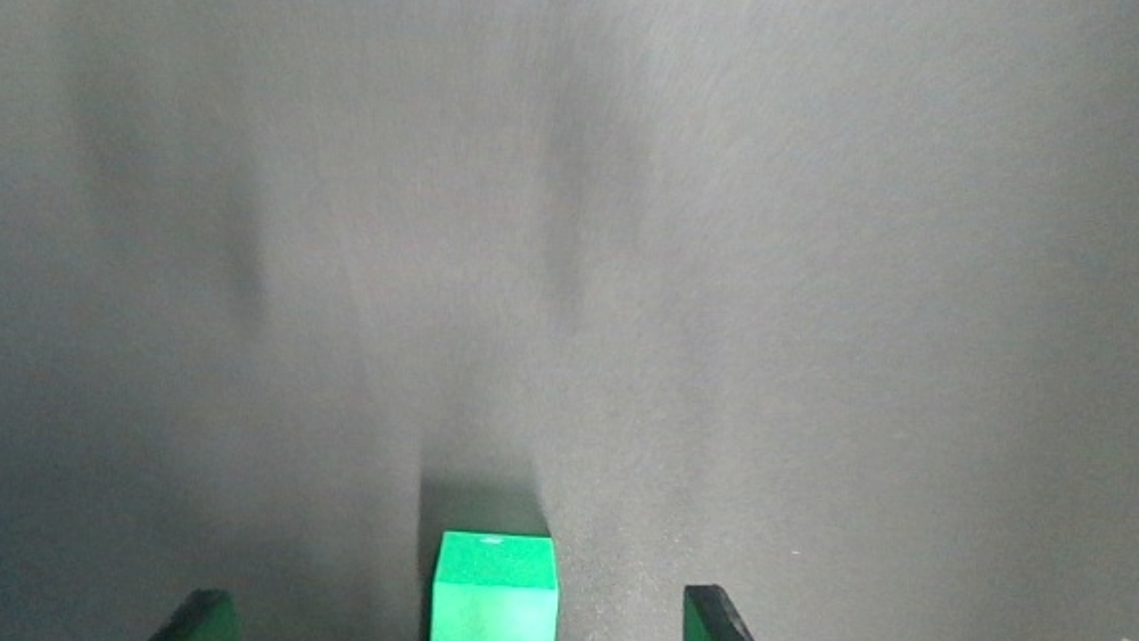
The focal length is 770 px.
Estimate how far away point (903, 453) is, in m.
0.242
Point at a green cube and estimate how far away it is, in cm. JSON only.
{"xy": [493, 626], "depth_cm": 20.9}
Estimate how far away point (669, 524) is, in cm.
24.6
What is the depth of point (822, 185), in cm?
22.5
